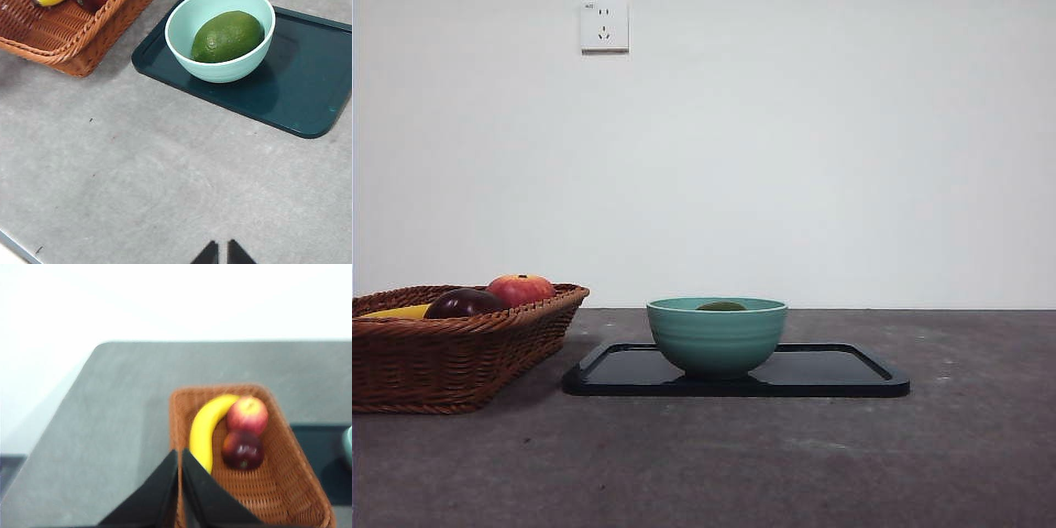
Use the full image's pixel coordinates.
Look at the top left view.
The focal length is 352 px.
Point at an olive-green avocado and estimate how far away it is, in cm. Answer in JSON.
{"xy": [227, 36], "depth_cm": 37.9}
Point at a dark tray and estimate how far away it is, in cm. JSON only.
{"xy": [309, 74], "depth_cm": 40.2}
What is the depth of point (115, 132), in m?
0.409
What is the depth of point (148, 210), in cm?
35.5
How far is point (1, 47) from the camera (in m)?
0.417
